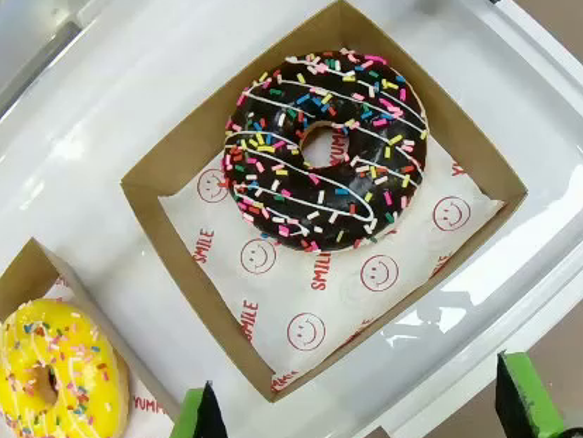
please estimate depth for the point at [465, 135]
In inches, please.
8.5 inches
What's the distance from my viewpoint to the point at [369, 386], in inches?
8.8 inches
Please tell me the depth of the point at [425, 0] as seen from the camera. In inches, please.
9.6 inches
What is the distance between the camera and the point at [258, 371], in inches?
8.7 inches
What distance separates the point at [24, 254] from the camera, in inches?
10.0 inches
Quick one: depth of the point at [464, 14], in inches?
9.0 inches
What depth would a depth sensor at the camera report for the point at [118, 151], in inches?
11.1 inches
How much distance lies between the point at [369, 386] and the point at [118, 151], point to point, in inches?
7.4 inches
